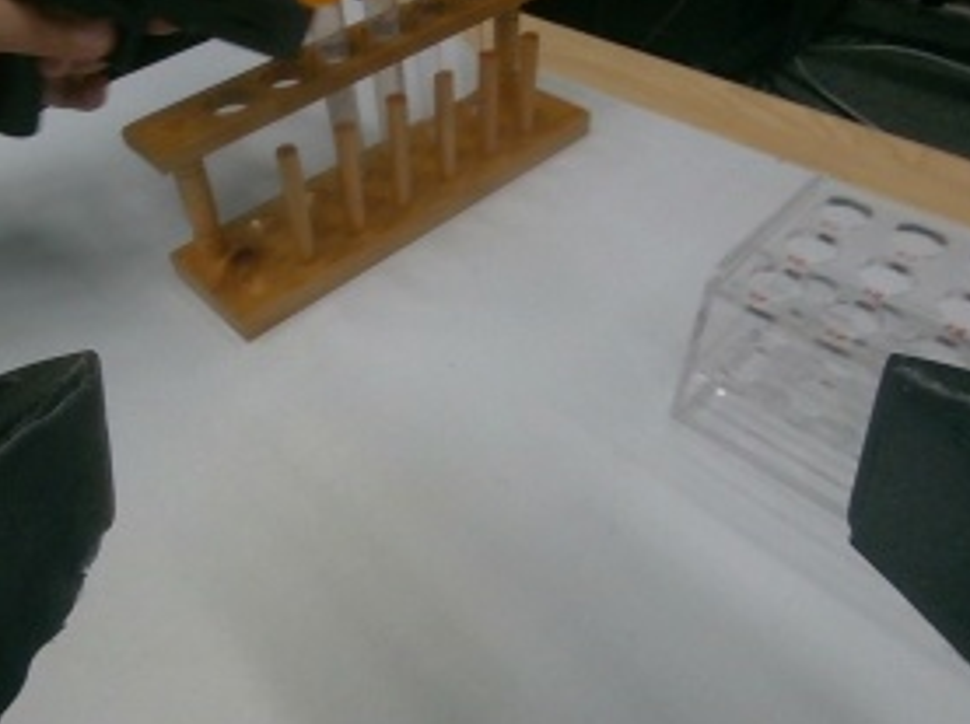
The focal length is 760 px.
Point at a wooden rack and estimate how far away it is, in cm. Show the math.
Position in the image: (264, 260)
Edges: (194, 229), (535, 76)
Apparent size = sqrt((535 - 194)**2 + (229 - 76)**2) = 374 px
Real size ~ 19.3 cm
Depth = focal length * real size / apparent size = 760 * 19.3 / 374 = 39.2 cm
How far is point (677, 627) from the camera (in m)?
0.238
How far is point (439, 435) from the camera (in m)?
0.300
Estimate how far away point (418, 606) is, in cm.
25.0
